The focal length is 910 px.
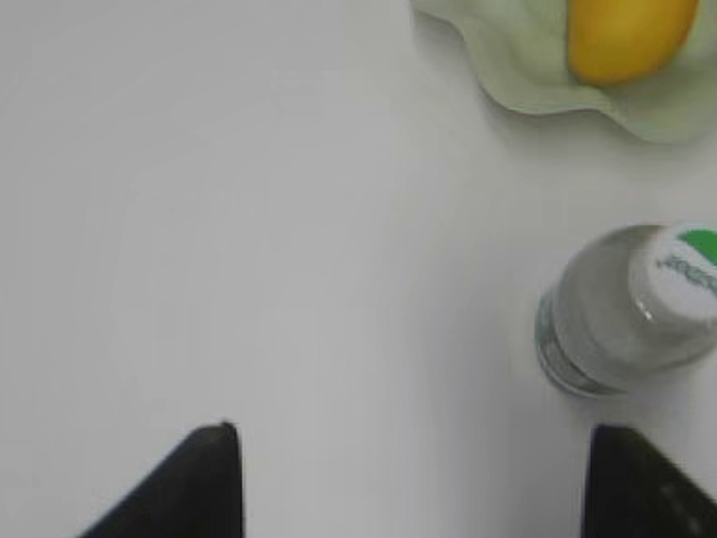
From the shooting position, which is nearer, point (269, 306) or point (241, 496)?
point (241, 496)

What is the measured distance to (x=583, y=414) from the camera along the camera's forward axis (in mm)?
422

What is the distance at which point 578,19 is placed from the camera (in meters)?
0.413

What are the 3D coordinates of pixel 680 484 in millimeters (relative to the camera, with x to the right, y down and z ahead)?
(35, 24, 100)

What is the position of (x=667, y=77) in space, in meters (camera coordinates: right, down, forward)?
(0.147, -0.091, 0.431)

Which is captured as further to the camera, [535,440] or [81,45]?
[81,45]

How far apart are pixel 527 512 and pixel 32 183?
288 millimetres

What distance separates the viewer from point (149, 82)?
46.8 centimetres

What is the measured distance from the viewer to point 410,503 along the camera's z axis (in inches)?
16.60

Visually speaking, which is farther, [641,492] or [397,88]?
[397,88]

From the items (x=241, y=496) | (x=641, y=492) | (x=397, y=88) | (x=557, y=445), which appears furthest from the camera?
(x=397, y=88)

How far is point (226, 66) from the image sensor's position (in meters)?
0.466

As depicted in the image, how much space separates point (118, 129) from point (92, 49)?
0.046 metres

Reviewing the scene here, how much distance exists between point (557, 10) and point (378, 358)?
19.2 centimetres

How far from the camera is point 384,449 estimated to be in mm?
427

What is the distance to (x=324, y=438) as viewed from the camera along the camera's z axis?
430 millimetres

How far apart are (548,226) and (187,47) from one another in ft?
0.669

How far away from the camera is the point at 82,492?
43.5 cm

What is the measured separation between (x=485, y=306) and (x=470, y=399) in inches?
1.75

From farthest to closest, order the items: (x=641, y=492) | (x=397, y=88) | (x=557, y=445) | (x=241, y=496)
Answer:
(x=397, y=88), (x=557, y=445), (x=241, y=496), (x=641, y=492)

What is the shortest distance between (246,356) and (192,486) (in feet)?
1.123

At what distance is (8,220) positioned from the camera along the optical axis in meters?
0.461

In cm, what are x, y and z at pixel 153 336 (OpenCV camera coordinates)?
(-9.8, 3.2, 44.5)
